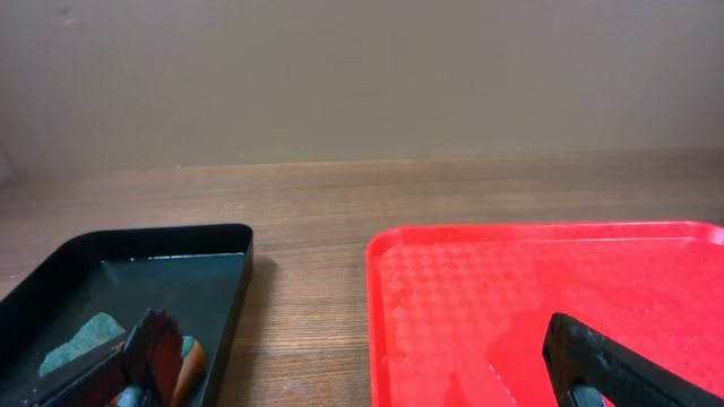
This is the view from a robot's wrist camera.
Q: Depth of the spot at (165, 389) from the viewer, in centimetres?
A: Roughly 8.8 centimetres from the viewpoint.
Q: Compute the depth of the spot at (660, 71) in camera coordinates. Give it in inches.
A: It's roughly 22.8 inches from the lens.
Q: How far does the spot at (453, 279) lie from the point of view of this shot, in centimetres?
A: 35.4 centimetres from the camera.
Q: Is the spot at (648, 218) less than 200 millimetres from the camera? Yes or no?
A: no
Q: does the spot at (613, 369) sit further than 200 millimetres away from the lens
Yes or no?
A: no
